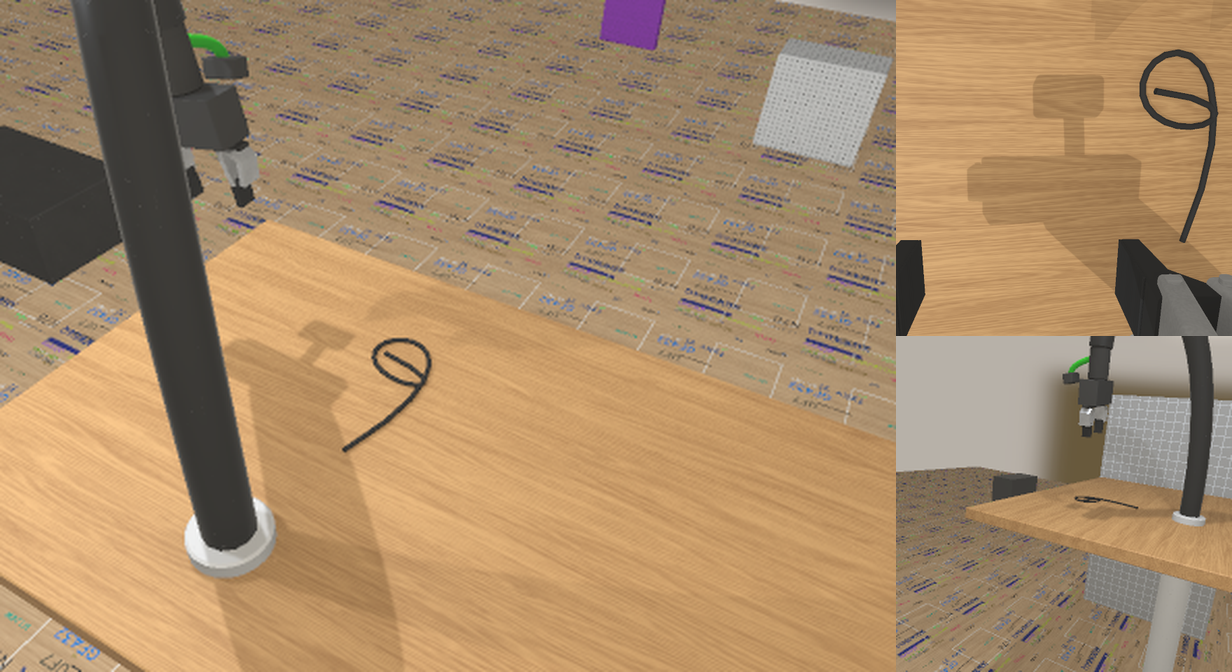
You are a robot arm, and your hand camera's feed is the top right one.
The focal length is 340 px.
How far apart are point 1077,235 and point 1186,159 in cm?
14.4

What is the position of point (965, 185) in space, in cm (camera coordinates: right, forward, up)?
(-9.6, 32.7, -1.7)

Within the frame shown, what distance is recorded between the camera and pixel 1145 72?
1.157ft

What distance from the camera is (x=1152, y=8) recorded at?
347 millimetres

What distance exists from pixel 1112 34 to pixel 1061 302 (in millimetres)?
286

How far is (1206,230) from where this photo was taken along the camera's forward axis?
0.42 m

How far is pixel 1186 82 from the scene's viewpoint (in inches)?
14.74

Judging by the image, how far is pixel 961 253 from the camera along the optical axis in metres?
0.34

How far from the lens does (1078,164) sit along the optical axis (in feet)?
1.17

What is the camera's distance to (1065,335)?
39.5 centimetres

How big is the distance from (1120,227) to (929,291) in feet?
0.70

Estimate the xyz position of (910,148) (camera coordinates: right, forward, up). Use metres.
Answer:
(-0.142, 0.305, 0.018)

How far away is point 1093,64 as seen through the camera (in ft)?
1.12

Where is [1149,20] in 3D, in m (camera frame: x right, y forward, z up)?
(0.082, 0.349, 0.145)

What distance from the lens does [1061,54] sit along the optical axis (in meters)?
0.33
